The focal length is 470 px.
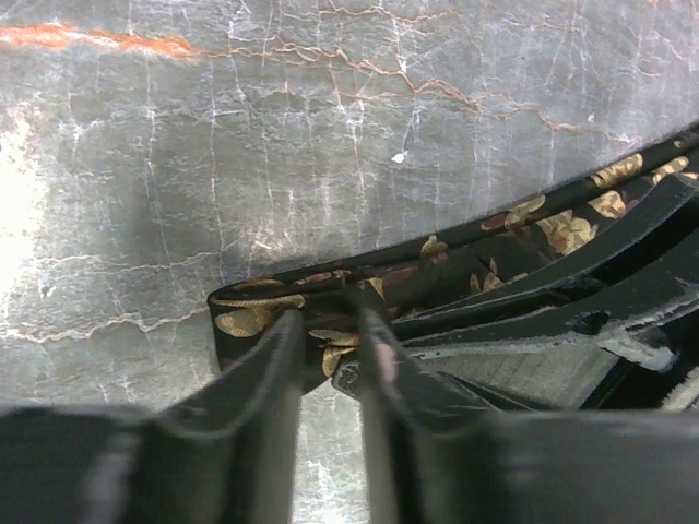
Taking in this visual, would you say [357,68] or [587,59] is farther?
[587,59]

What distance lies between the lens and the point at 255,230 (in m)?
0.160

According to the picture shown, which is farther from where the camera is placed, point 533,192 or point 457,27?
point 533,192

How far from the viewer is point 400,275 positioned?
0.579 feet

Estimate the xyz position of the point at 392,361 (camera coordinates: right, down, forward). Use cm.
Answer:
(0.9, 2.2, 10.4)

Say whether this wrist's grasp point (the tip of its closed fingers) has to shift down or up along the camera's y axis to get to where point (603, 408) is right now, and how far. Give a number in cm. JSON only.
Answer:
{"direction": "down", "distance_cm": 2.4}

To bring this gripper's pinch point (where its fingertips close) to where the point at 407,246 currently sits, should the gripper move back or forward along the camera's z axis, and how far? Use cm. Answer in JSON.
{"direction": "forward", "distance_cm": 3.8}

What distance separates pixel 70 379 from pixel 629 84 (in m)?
0.267

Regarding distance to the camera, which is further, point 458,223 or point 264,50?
point 458,223

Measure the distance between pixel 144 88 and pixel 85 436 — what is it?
12.4 cm

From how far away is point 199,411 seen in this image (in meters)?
0.079

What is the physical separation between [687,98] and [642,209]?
0.154 m

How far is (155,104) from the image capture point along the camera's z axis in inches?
5.50

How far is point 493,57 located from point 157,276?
0.504ft

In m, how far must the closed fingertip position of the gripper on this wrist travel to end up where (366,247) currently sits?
0.042

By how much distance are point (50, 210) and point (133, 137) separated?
0.032 metres

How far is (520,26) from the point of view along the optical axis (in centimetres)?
19.5

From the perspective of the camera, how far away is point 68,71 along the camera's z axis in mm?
128

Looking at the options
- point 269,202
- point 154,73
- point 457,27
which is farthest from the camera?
point 457,27

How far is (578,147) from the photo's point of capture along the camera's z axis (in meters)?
0.222

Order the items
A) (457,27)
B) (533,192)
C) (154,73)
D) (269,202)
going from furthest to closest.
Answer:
(533,192) > (457,27) > (269,202) > (154,73)

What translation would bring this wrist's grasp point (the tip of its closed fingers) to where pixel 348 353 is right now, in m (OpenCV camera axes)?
(0.007, 0.011, 0.005)

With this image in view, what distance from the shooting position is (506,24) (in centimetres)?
19.1

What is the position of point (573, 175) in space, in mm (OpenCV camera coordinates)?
(105, -41, 223)

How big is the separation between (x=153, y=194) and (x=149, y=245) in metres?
0.016

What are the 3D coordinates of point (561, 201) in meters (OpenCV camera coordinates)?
(0.097, -0.028, 0.218)

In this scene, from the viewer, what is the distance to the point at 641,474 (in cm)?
3.6
